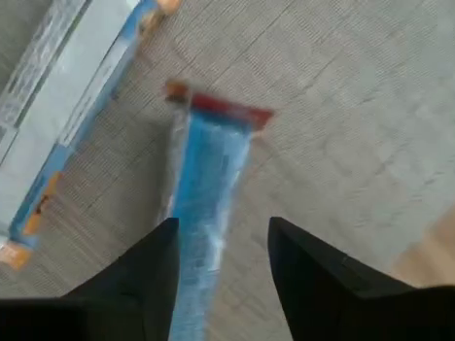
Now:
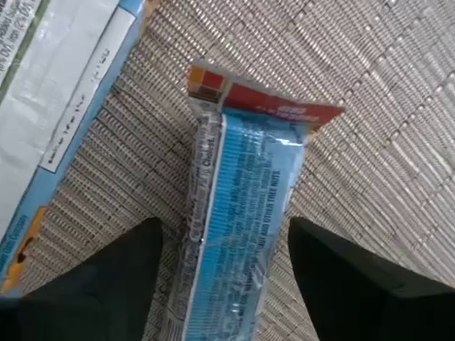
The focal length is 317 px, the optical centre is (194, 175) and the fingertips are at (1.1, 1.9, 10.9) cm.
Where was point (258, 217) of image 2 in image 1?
[213, 188]
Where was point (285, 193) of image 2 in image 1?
[233, 172]
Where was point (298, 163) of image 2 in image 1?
[245, 152]
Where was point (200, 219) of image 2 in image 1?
[170, 189]
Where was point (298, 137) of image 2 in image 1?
[244, 132]
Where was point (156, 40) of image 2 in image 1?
[145, 60]
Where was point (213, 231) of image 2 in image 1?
[178, 197]
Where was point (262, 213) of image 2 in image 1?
[216, 186]
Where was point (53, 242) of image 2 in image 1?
[62, 206]
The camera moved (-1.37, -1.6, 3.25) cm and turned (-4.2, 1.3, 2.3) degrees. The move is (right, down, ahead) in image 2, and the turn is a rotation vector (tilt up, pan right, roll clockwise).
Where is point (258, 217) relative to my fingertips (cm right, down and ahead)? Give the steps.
Same point in image 1: (213, 188)
Lens distortion: small
Corrected for the turn = (213, 188) rotated by (4.2, -1.3, -2.3) degrees = (206, 164)
Disparity in y = 164 - 217 = -53 px
Pixels from centre = 164 - 175 = -11 px
Depth = (focal length · move down - pixels from centre · move ahead) / disparity = (317 · (-1.6) - (-11) · 3.25) / (-53) = (-507.2 - (-35.75)) / (-53) = -471.45 / (-53) = 8.9 cm
Right of the camera = (x - centre x) · depth / focal length = (258 - 194) · 8.9 / 317 = 1.8 cm
Down from the camera = (y - centre y) · depth / focal length = (217 - 175) · 8.9 / 317 = 1.2 cm
From the fingertips = (right, down, depth) - fingertips = (1.8, 1.2, 8.9) - (1.1, 1.9, 10.9) = (0.7, -0.7, -2.0) cm
Is that point where the fingertips would close? maybe
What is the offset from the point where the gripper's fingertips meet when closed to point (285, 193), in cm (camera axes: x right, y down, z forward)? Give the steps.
Same point in image 1: (233, 172)
Lens distortion: small
Corrected for the turn = (233, 172) rotated by (4.2, -1.3, -2.3) degrees = (225, 147)
Disparity in x = 225 - 285 = -60 px
Pixels from centre = 225 - 194 = 31 px
Depth = (focal length · move right - pixels from centre · move ahead) / disparity = (317 · (-1.37) - 31 · 3.25) / (-60) = (-434.29 - 100.75) / (-60) = -535.04 / (-60) = 8.9 cm
Right of the camera = (x - centre x) · depth / focal length = (285 - 194) · 8.9 / 317 = 2.6 cm
Down from the camera = (y - centre y) · depth / focal length = (193 - 175) · 8.9 / 317 = 0.5 cm
From the fingertips = (right, down, depth) - fingertips = (2.6, 0.5, 8.9) - (1.1, 1.9, 10.9) = (1.5, -1.4, -2.0) cm
Is that point where the fingertips would close? no
